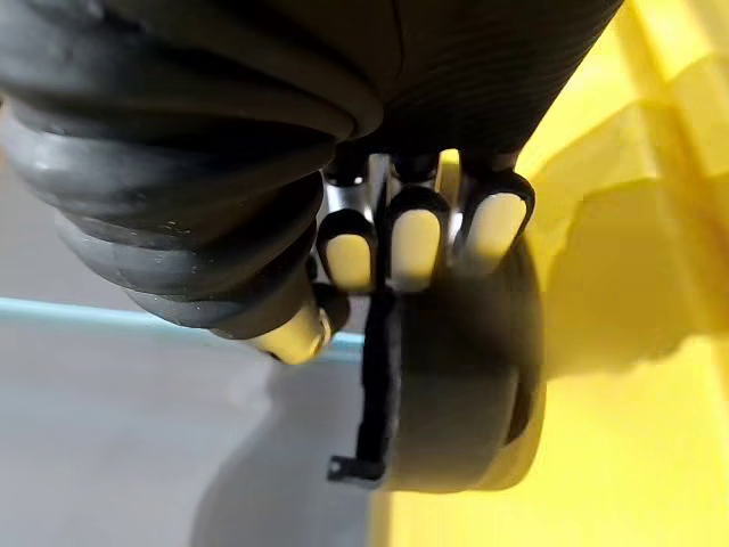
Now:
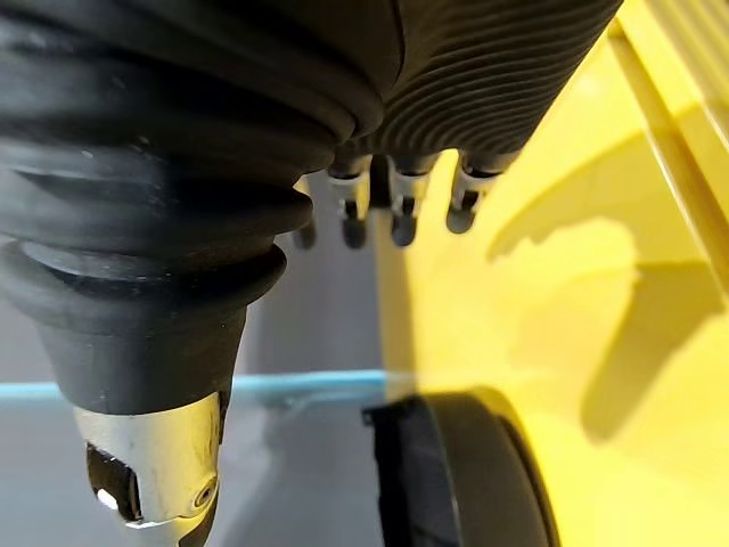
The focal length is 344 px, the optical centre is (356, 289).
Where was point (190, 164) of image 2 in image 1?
on the gripper
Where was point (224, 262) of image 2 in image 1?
on the gripper
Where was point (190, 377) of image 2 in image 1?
on the gripper
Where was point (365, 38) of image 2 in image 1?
on the gripper
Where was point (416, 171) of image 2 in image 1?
on the gripper
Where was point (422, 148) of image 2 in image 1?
on the gripper
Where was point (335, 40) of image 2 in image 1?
on the gripper
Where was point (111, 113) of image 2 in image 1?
on the gripper
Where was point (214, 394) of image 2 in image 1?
on the gripper
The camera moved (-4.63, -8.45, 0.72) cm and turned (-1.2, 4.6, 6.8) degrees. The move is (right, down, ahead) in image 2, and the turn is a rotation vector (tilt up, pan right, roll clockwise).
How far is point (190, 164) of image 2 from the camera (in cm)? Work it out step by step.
Same point in image 1: it moves with the camera, so can't triangulate
Estimated depth ≈ 4.6 cm
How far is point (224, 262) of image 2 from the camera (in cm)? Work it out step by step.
Same point in image 1: it moves with the camera, so can't triangulate
Estimated depth ≈ 6.2 cm
